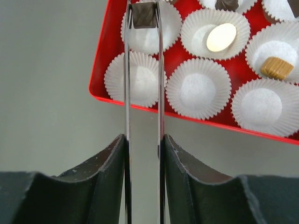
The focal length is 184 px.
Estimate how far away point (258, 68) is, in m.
0.209
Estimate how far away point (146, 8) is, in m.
0.155
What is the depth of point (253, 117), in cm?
22.2
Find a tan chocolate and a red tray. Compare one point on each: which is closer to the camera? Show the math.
Tan chocolate: at (276, 67), depth ≈ 19.2 cm
Red tray: at (100, 70), depth ≈ 22.2 cm
Depths: 19.2 < 22.2
Closer to the camera: tan chocolate
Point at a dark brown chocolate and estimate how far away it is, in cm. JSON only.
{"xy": [143, 17], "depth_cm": 15.7}
